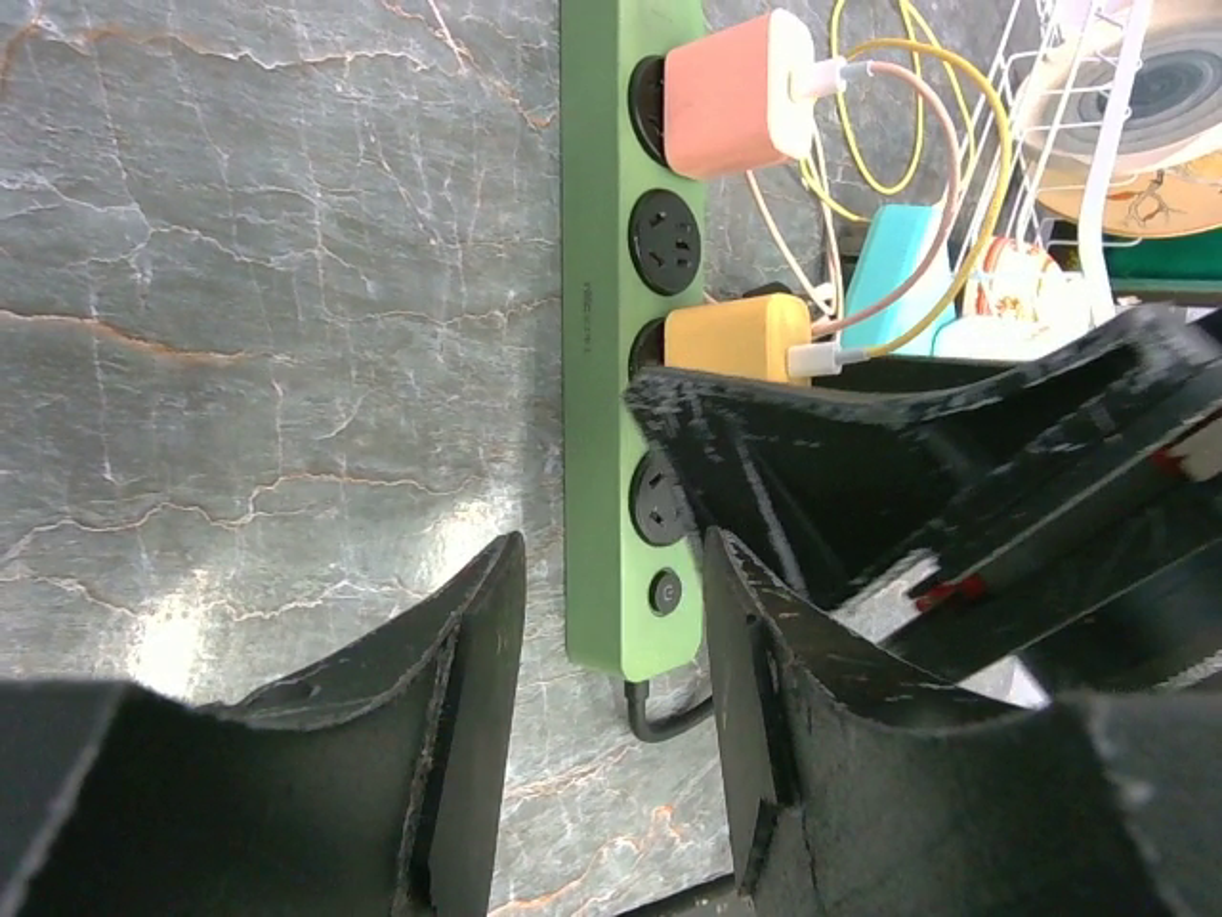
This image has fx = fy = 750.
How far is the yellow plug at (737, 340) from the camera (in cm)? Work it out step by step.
Actual span ≈ 4.9 cm
Edge pixels: (665, 340), (810, 340)
Apparent span = 810 - 665 = 145 px
Distance = focal length · actual span / apparent span = 750 · 4.9 / 145 = 25.3 cm
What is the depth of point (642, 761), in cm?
31.6
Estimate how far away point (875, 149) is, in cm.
44.3
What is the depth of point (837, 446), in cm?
14.9
